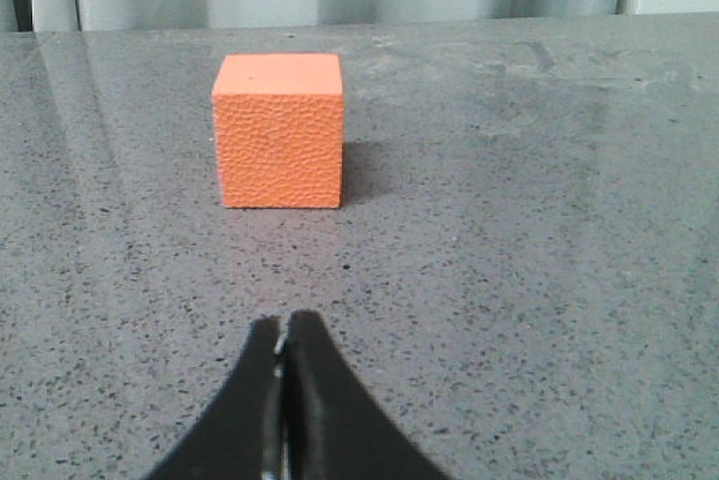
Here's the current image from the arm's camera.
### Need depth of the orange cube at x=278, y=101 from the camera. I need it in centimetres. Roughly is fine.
30

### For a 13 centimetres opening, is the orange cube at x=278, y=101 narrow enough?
Yes

